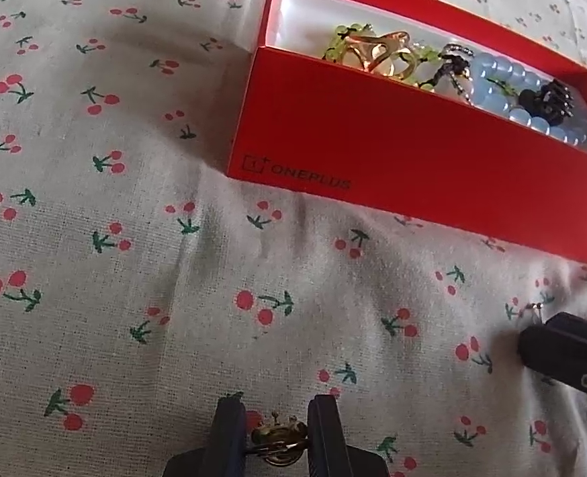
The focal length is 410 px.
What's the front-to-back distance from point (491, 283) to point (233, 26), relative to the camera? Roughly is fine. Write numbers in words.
fifty-two millimetres
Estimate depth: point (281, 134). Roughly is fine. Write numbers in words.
one hundred seventy millimetres
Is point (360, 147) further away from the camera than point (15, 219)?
yes
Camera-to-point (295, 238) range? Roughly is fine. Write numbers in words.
one hundred seventy-seven millimetres
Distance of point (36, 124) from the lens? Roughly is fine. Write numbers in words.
one hundred sixty-three millimetres
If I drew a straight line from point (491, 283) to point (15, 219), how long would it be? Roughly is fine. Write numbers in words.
one hundred seventy-six millimetres
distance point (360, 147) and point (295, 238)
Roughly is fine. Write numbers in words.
forty millimetres
